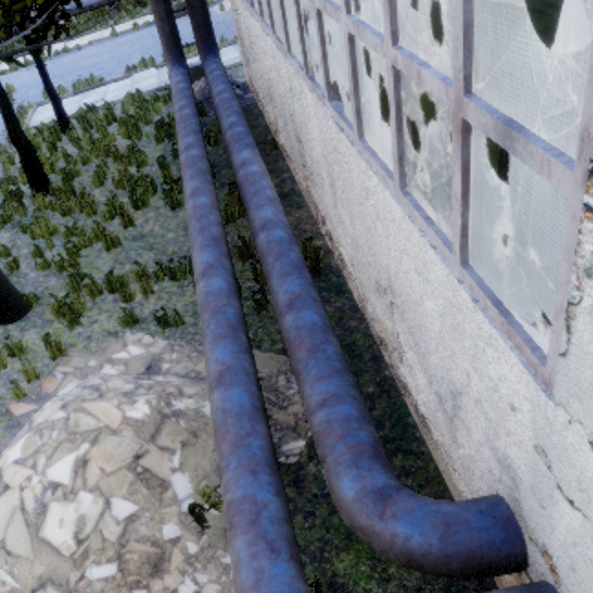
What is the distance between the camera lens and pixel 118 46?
27.7 m

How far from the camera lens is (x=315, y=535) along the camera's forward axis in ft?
19.4

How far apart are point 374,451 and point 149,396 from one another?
3017 mm

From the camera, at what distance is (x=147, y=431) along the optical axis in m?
6.36

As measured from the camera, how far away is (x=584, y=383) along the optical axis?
308cm

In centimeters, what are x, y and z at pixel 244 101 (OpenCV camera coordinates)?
(-160, -549, 1736)

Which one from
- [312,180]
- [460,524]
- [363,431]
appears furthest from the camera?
[312,180]

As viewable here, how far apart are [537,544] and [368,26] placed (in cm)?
431

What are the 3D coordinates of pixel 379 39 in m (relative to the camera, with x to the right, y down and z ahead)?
(0.61, -2.01, 5.07)

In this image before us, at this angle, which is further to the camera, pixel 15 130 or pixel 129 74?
pixel 129 74

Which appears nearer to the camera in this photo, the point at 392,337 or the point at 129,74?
the point at 392,337

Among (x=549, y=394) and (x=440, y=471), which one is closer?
(x=549, y=394)

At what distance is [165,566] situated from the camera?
560 cm

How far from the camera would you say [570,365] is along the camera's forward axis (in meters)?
3.18

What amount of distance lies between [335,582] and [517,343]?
309cm

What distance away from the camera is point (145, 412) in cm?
655

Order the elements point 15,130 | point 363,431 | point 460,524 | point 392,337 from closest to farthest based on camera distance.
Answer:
point 460,524 → point 363,431 → point 392,337 → point 15,130

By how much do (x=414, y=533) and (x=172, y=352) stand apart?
5.12m

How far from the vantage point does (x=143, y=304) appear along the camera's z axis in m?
9.91

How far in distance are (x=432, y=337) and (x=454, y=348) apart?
0.54 m

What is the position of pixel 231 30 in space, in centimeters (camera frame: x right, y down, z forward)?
(-281, -1066, 2485)

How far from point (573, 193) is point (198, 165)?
29.0 ft

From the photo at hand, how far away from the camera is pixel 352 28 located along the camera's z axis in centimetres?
579
